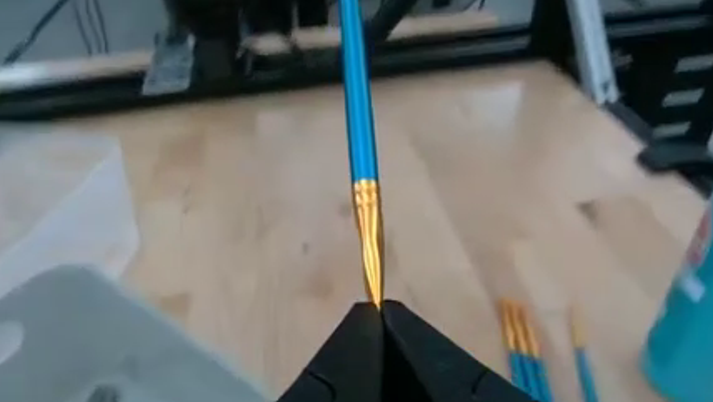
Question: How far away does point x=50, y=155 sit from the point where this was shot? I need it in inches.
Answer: Looks like 19.9 in.

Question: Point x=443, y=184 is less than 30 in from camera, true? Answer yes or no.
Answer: Yes

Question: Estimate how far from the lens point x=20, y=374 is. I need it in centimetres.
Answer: It's about 23.6 cm away.

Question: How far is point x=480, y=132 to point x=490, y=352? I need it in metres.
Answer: Straight line: 0.248 m.

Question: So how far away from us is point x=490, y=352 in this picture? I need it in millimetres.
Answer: Maybe 306 mm.

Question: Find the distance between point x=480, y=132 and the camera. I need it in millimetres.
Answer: Maybe 501 mm.

